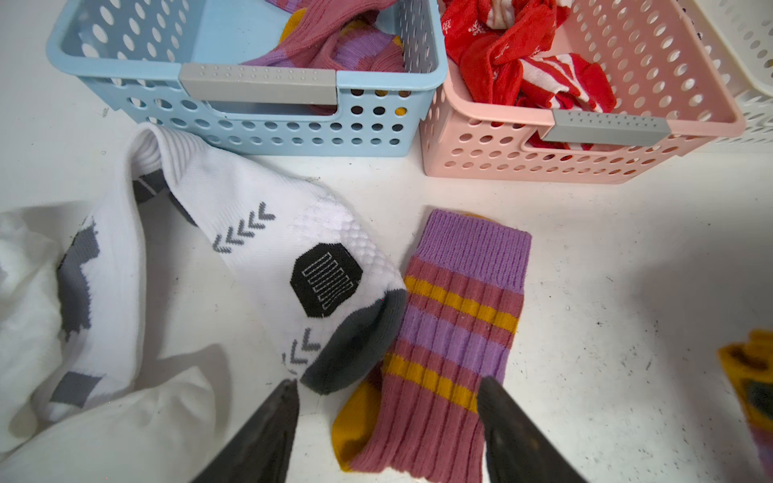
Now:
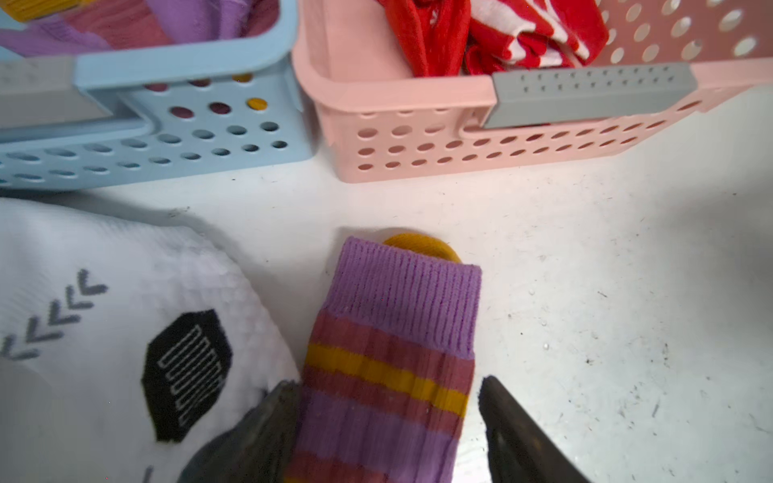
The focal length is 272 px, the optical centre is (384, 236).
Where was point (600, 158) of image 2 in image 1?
[608, 185]
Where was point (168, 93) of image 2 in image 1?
[360, 97]
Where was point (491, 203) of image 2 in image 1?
[529, 204]
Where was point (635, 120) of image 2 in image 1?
[635, 155]
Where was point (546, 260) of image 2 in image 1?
[568, 249]
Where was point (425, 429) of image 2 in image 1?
[487, 340]
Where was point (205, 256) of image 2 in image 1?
[339, 207]
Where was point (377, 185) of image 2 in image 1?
[450, 180]
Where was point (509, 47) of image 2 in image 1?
[550, 100]
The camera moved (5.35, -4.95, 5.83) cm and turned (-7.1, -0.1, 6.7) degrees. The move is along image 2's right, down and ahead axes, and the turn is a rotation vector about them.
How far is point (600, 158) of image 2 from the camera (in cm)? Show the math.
Match in image 1: (608, 185)
Lens distortion: small
With the camera's turn undone = (608, 185) rotated by (7.1, 0.1, -6.7) degrees = (608, 122)
Disparity in y = 122 - 158 = -36 px
Pixels from centre = 122 - 236 = -114 px
Depth = (focal length × move down - pixels from centre × move ahead) / disparity = (272 × (-4.95) - (-114) × 5.83) / (-36) = (-1346.4 - (-664.62)) / (-36) = -681.78 / (-36) = 18.9 cm
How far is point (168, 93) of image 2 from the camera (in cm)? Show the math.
Match in image 1: (360, 97)
Lens distortion: small, but non-square pixels can throw off triangulation
Depth by eye ≈ 9.8 cm
